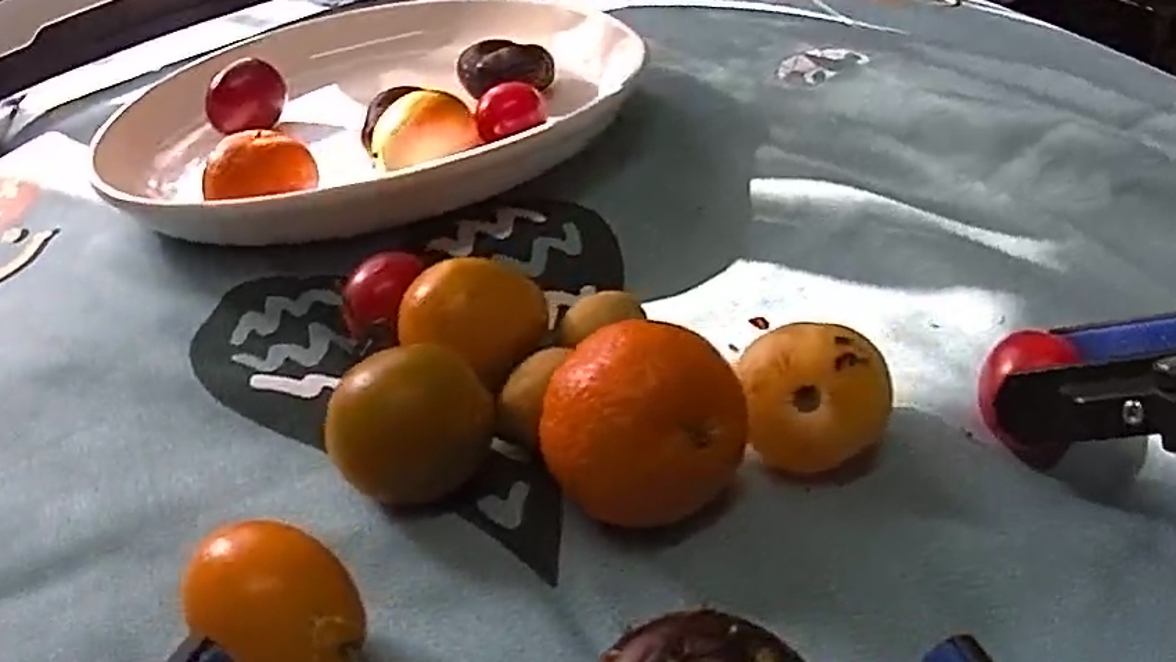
If the orange fruit at (642, 430) and the small orange at (256, 161) traded places in a tray, with the orange fruit at (642, 430) moving to where the small orange at (256, 161) is, which way in the image would the orange fruit at (642, 430) move, right or left?
Answer: left
After rotating the image 360 degrees, does the yellow fruit at (410, 412) appear to the left of the orange fruit at (642, 430)?
Answer: yes
